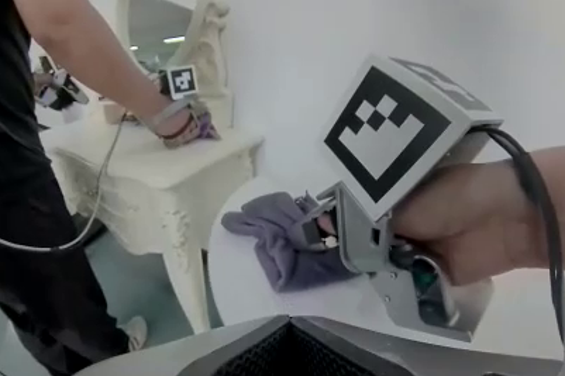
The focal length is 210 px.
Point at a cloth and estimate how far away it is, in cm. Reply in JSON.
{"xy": [268, 217], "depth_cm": 22.8}
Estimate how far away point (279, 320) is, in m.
0.08
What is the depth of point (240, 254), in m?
0.22
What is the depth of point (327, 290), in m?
0.19
